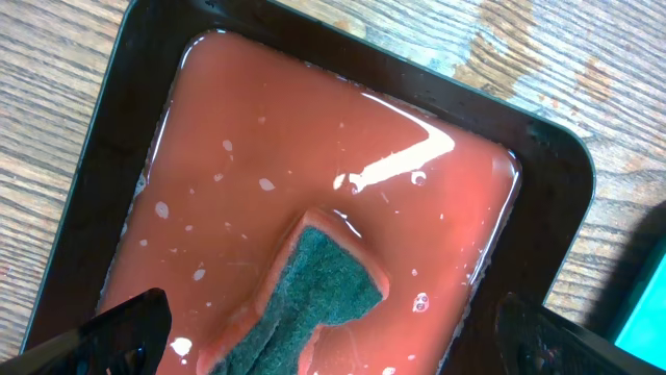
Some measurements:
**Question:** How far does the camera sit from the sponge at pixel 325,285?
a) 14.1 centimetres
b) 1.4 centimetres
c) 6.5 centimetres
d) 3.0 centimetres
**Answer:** a

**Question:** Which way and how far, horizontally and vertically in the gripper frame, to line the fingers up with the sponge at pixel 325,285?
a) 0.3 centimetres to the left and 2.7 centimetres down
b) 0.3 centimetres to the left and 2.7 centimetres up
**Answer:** a

